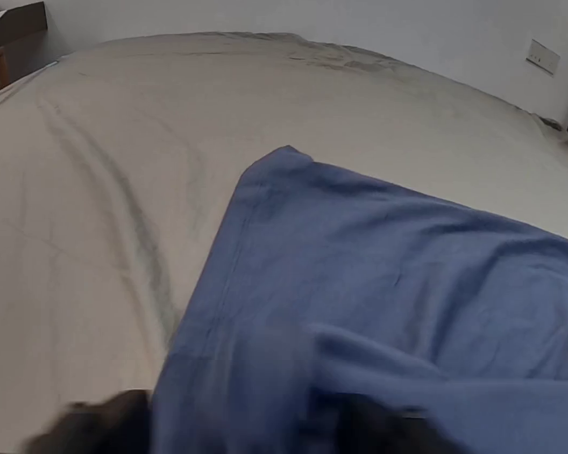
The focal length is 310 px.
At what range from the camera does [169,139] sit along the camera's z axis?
305 mm

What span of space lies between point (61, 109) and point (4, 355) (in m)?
0.41

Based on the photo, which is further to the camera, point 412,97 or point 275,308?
point 412,97

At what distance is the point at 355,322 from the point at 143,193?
18.9 cm

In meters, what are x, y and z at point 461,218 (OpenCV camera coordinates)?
(0.163, -0.011, 0.255)

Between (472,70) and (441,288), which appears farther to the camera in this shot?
(472,70)

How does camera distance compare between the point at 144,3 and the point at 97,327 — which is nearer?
the point at 97,327

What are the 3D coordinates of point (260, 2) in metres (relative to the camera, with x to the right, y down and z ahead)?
(-0.058, -0.783, 0.884)

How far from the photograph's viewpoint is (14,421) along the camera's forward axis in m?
0.09

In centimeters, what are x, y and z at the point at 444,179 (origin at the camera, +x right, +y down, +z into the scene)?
(18.5, -5.7, 32.4)

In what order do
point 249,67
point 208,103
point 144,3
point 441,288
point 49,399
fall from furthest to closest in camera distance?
point 144,3 > point 249,67 > point 208,103 > point 441,288 > point 49,399

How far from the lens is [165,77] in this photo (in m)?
0.50

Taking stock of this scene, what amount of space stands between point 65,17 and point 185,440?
1477 millimetres

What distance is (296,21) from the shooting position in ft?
3.04

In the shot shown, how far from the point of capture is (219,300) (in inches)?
6.55

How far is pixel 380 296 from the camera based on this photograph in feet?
0.60

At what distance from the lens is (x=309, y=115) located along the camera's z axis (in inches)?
15.65

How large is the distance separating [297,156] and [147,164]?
139mm

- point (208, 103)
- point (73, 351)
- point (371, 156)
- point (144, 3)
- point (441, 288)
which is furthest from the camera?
point (144, 3)

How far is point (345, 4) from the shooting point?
0.87 m

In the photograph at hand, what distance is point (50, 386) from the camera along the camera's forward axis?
0.363ft

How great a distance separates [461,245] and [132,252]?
0.25 meters

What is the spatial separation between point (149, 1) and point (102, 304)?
1191 mm
